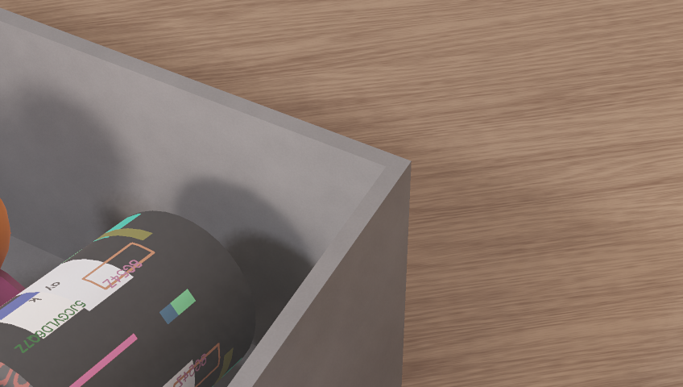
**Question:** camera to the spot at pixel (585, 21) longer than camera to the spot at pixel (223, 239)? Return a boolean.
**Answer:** true

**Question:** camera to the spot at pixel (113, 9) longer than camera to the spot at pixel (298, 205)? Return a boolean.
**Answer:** true

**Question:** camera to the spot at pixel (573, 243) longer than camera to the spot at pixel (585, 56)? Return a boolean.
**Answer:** false

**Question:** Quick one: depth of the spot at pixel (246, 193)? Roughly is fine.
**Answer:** 55 cm

